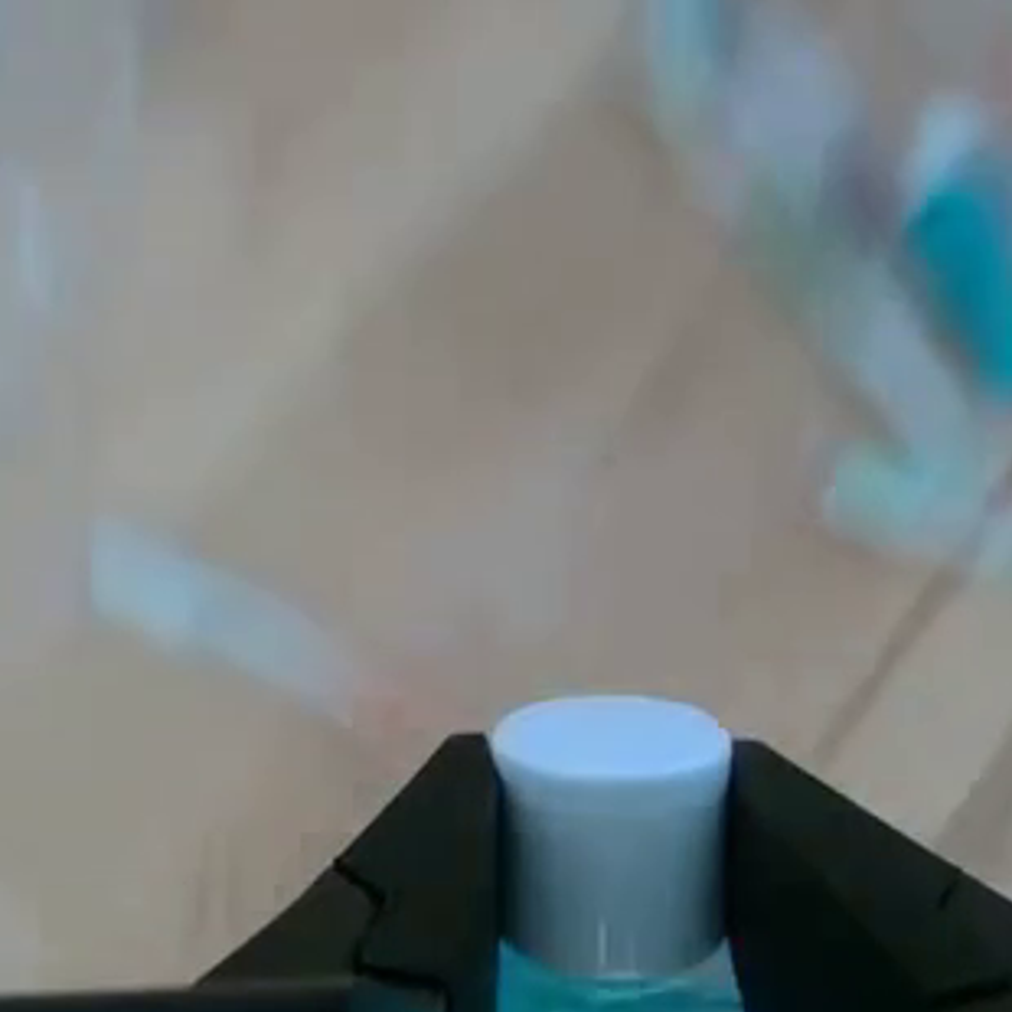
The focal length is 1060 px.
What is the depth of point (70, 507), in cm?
28.9
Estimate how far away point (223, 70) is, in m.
0.32
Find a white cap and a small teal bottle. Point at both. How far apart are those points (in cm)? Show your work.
White cap: pixel (615, 762), depth ≈ 9.0 cm
Small teal bottle: pixel (608, 948), depth ≈ 9.3 cm
Offset across the image ≈ 1.7 cm
Depth offset = 9.3 − 9.0 = 0.3 cm
Straight-line distance = √(offset across the image² + depth offset²) = √(1.7² + 0.3²) = 1.7 cm
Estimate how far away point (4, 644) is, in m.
0.28
